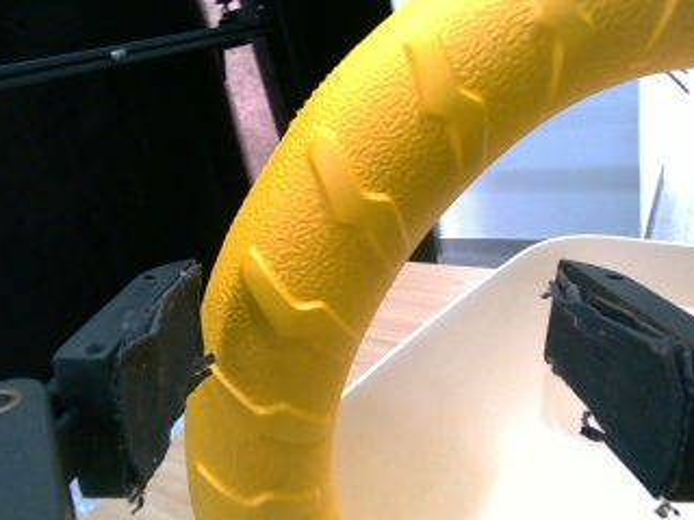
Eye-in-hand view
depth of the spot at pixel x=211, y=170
1.26 meters
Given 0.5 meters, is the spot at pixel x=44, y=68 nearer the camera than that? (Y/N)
N
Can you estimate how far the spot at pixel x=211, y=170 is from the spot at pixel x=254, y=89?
0.29 meters
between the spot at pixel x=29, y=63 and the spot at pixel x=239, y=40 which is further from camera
the spot at pixel x=239, y=40
